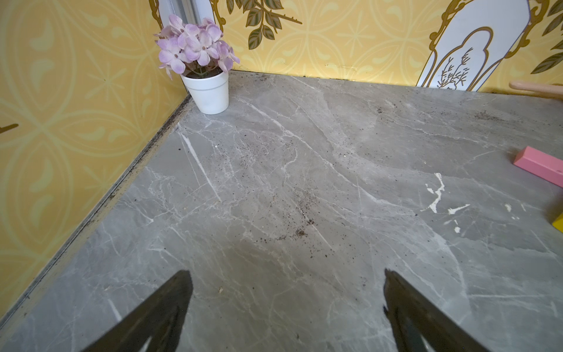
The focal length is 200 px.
the surface at (x=131, y=234) depth (from camera) ... 19.3 cm
the surface at (x=266, y=272) depth ... 17.3 cm
the surface at (x=357, y=289) distance from the surface at (x=266, y=272) ... 7.8 cm
farther from lens, the surface at (x=422, y=224) or the surface at (x=74, y=315) ... the surface at (x=422, y=224)
